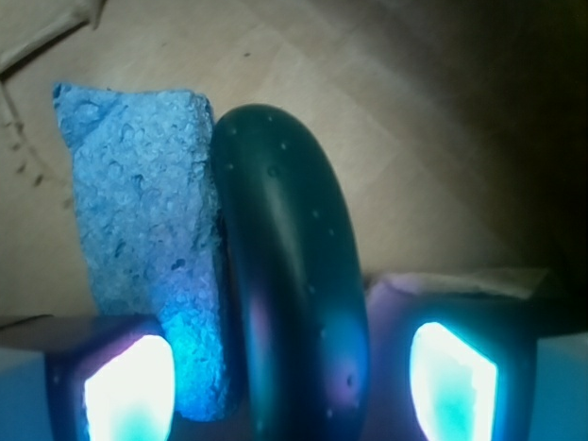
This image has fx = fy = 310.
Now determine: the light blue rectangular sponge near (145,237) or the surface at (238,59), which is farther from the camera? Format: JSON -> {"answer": "surface at (238,59)"}
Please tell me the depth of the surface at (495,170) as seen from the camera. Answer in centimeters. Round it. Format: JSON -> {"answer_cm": 11}
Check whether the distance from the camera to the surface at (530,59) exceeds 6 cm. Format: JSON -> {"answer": true}
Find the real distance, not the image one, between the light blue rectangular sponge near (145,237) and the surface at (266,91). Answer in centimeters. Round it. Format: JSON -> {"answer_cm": 6}
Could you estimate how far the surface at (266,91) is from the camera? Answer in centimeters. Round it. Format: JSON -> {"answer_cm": 10}
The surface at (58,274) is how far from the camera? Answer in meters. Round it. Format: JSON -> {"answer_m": 0.08}
